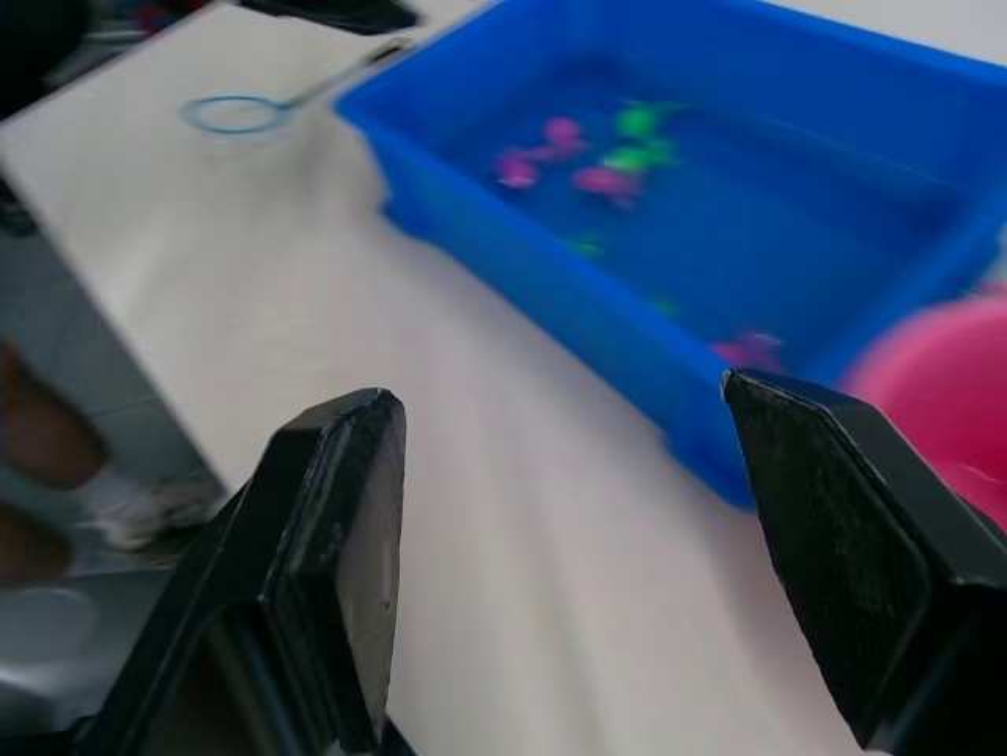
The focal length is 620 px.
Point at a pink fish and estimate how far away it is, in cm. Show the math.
Location: (600, 180)
Opposite edges: (575, 176), (637, 193)
Span in the image = sqrt((637 - 575)^2 + (193 - 176)^2) = 64 px
Actual span: about 3.8 cm
Distance = focal length * actual span / span in the image = 620 * 3.8 / 64 = 36.8 cm
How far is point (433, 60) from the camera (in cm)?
34.6
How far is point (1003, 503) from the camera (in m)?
0.218
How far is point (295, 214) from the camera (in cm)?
42.1
